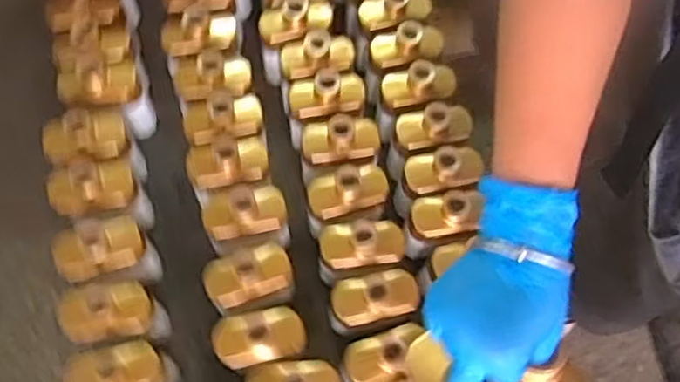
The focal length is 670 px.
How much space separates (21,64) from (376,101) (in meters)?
0.742

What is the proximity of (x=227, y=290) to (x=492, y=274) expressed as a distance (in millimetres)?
517

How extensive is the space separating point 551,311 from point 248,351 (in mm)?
513

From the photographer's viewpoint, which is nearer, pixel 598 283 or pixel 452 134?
pixel 598 283

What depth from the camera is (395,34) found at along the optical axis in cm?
101.2

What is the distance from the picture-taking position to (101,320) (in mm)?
832

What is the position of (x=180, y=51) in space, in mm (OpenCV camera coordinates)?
(-242, -210, 1006)

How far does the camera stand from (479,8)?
1255 mm

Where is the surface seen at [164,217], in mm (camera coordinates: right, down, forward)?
(-277, 42, 1050)

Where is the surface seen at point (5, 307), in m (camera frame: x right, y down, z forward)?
(-0.540, 0.188, 1.075)

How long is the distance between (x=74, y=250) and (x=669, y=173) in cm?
71.7

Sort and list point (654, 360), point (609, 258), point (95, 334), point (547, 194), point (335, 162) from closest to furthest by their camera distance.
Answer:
point (547, 194)
point (609, 258)
point (95, 334)
point (335, 162)
point (654, 360)

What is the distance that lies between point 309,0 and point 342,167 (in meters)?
0.294

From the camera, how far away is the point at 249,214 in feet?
2.905

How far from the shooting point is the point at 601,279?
674 millimetres

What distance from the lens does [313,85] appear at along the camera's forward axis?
100.0cm

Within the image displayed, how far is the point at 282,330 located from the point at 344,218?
0.575ft

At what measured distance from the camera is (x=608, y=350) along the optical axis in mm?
1117

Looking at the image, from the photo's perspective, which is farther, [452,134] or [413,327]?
[452,134]

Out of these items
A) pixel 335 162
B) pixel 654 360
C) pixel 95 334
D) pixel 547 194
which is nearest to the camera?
pixel 547 194

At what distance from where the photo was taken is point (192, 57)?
3.314ft

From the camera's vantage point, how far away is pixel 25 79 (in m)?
1.319

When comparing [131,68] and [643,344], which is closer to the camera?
[131,68]
